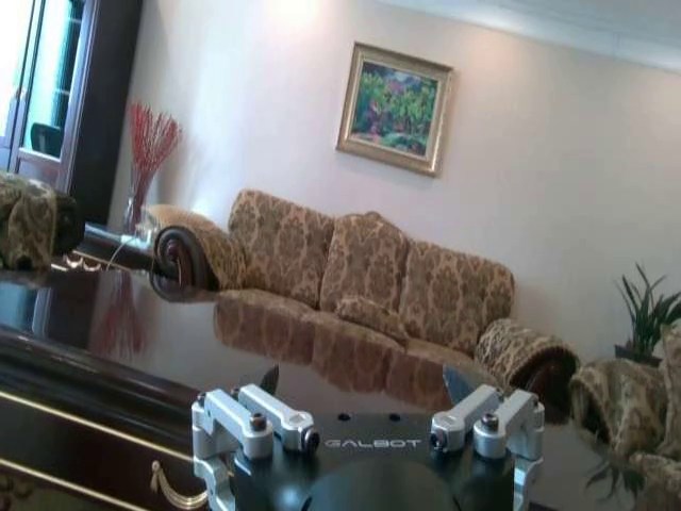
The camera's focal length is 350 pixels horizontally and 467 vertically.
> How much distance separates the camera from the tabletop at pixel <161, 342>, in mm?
That's 776 mm.
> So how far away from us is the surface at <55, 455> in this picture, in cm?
66.0 cm.
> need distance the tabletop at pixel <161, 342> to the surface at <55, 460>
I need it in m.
0.237 m
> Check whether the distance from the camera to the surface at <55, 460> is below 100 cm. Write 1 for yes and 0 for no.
1
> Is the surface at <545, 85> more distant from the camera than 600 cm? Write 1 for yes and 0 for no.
0
